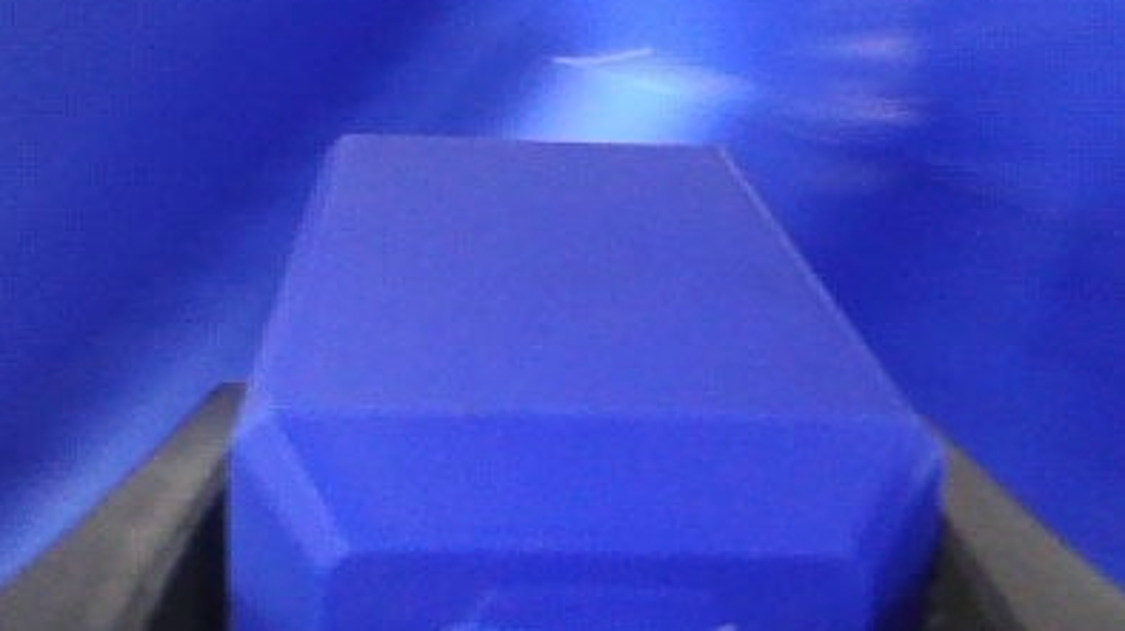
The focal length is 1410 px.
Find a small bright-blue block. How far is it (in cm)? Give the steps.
Position in the image: (566, 361)
Edge pixels: (229, 503), (937, 503)
Span in pixels = 937 − 229 = 708 px
Physical span ≈ 4.7 cm
Distance = focal length × physical span / span in pixels = 1410 × 4.7 / 708 = 9.4 cm
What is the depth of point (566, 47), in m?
0.543
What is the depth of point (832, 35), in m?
0.486
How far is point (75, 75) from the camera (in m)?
0.375
